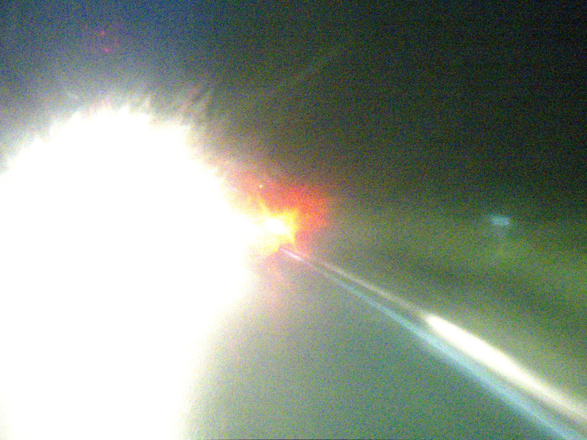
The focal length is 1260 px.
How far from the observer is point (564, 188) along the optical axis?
28835mm

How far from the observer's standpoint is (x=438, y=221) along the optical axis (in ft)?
108

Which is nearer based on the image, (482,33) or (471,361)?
(471,361)

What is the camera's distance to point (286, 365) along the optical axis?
37.5 ft

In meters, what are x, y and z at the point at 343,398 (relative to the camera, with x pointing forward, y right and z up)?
(9.38, 0.37, -1.32)

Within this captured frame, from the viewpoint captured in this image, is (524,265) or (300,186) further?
(300,186)

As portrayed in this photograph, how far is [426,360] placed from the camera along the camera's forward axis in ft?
39.0

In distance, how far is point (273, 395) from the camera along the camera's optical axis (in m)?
9.49

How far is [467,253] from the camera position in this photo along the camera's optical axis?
23.8 metres

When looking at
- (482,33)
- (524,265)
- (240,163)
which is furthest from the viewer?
(482,33)

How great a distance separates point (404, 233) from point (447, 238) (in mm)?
4423

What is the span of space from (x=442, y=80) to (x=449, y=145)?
2142 millimetres

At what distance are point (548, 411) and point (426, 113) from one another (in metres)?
38.1

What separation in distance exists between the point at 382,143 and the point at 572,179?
61.6 ft

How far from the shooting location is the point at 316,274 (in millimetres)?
23156

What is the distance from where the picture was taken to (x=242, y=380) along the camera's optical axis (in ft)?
33.9

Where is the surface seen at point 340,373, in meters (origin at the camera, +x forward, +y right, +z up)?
(10.83, 0.40, -1.31)

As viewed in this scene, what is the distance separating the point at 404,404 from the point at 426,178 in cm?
3764

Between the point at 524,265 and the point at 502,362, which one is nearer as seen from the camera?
the point at 502,362

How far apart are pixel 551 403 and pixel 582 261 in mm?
8375

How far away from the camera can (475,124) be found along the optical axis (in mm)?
36118

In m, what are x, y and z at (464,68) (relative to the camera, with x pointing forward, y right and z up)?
(41.84, 5.70, 5.01)

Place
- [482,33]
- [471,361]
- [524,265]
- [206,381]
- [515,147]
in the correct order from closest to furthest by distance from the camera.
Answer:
[206,381]
[471,361]
[524,265]
[515,147]
[482,33]
